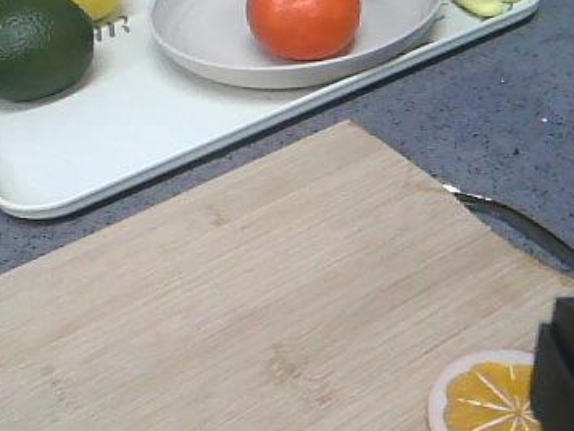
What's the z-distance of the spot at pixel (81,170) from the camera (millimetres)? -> 436 millimetres
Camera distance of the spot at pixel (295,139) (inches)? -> 17.4 inches
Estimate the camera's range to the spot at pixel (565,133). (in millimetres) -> 418 millimetres
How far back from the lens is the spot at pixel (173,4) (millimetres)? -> 563 millimetres
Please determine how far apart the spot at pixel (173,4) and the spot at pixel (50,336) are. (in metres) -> 0.309 metres
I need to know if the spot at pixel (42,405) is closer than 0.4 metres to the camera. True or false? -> true
